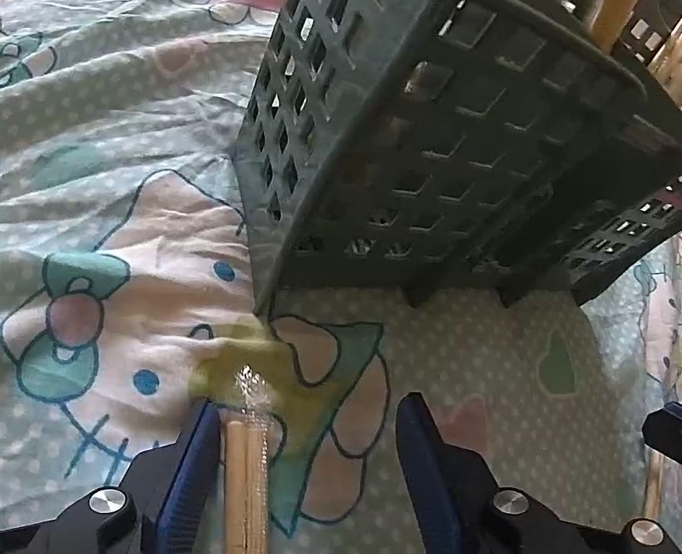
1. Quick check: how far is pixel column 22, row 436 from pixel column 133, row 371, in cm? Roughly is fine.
Somewhere around 3 cm.
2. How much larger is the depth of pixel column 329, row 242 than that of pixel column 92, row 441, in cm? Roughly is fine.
3 cm, approximately.
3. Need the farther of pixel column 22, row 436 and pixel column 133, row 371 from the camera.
My answer is pixel column 133, row 371.
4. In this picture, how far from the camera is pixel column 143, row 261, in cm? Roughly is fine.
13 cm from the camera.
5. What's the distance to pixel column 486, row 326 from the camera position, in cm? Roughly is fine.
I'd say 17 cm.
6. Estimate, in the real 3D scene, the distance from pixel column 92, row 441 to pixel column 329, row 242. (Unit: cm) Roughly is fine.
They're about 8 cm apart.
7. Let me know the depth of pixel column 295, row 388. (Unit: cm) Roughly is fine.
Close to 13 cm.
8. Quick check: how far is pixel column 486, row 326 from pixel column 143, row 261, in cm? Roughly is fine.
Straight line: 12 cm.
